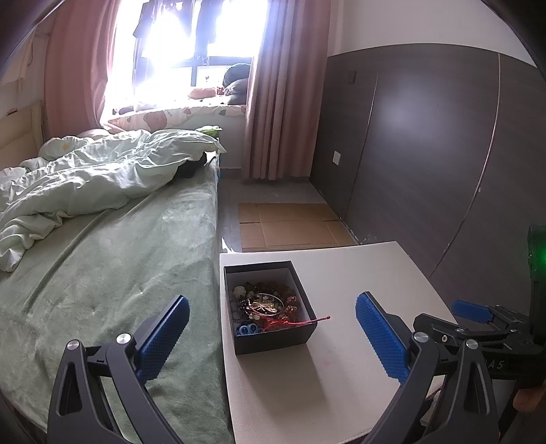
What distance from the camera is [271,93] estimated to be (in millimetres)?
1286

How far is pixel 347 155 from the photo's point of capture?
4.135 ft

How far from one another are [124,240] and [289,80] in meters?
1.499

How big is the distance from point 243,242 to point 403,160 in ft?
3.023

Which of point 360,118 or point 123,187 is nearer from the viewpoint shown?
point 123,187

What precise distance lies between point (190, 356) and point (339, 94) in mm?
1624

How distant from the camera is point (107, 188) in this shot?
46.0 centimetres

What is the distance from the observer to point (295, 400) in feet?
0.653

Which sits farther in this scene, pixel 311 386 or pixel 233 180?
pixel 233 180

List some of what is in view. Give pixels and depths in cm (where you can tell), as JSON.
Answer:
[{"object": "bright window", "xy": [191, 44]}, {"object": "bed", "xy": [119, 239], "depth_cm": 39.2}, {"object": "rumpled quilt", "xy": [85, 174]}, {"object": "red cord", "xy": [307, 321]}, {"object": "open black box", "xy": [273, 337], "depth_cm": 23.0}]

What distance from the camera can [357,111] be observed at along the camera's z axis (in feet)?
3.474

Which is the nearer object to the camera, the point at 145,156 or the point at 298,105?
the point at 145,156

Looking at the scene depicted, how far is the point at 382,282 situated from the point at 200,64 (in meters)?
2.720

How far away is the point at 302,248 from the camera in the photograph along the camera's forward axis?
1.145 metres

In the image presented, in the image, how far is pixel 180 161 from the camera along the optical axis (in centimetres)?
62.7

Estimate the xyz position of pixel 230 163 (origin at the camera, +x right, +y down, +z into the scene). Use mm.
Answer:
(-360, -598, 1692)

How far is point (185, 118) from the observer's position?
4.505 feet

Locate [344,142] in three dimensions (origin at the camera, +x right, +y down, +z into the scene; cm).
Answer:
(47.8, -61.0, 126.0)
